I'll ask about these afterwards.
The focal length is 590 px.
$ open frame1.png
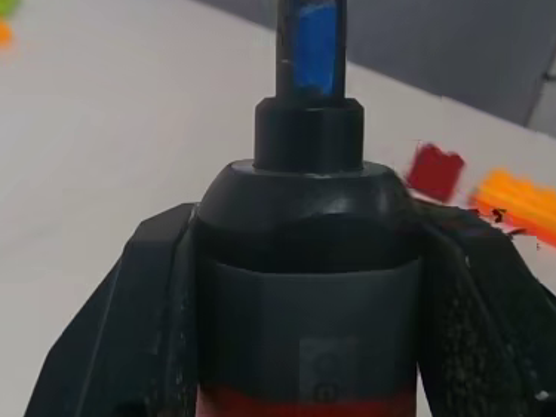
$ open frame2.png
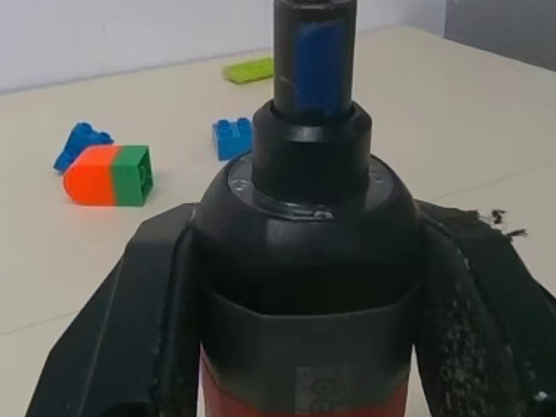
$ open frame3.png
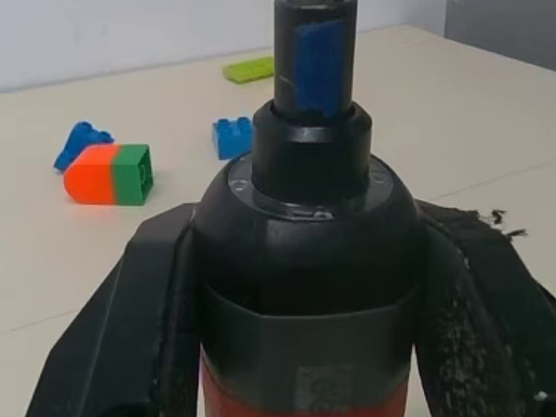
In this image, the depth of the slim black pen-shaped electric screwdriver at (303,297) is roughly 7.4 cm.
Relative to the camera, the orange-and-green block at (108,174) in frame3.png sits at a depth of 36.5 cm.
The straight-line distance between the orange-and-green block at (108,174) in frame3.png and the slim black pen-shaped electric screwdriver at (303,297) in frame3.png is 31.2 cm.
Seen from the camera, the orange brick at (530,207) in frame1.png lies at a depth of 36.5 cm.
